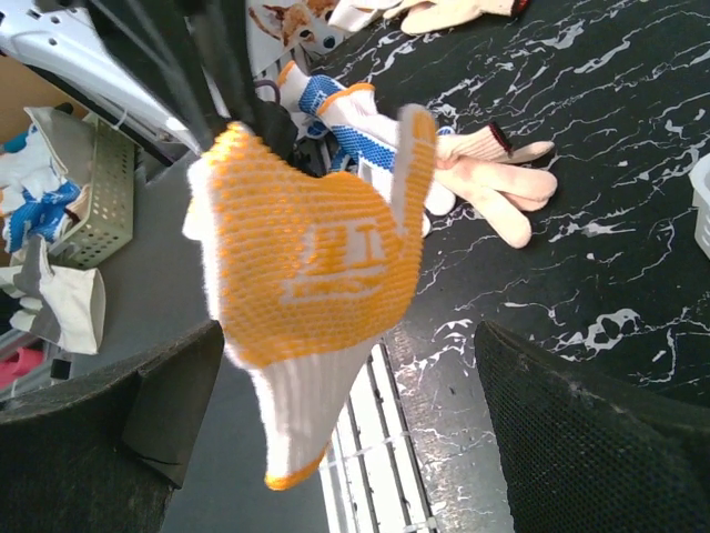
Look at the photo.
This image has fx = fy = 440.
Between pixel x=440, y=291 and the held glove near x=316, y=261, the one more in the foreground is the held glove near x=316, y=261.
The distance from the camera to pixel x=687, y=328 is 12.1 inches.
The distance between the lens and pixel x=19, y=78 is 28.8 inches.
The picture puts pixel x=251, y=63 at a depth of 5.6 inches.
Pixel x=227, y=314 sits 5.5 inches from the camera.
